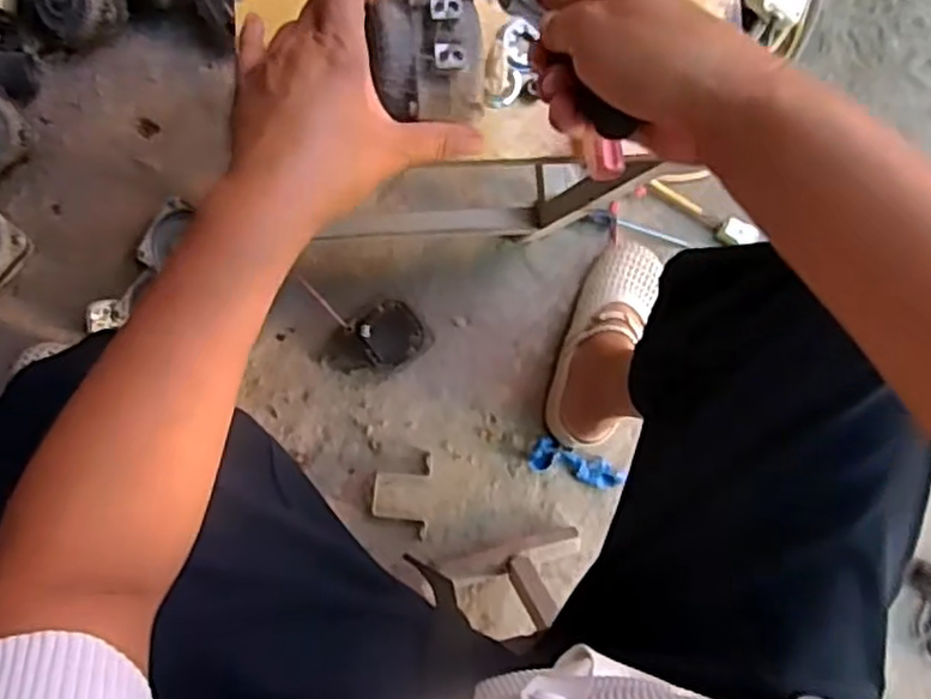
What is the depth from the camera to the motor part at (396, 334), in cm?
91.0
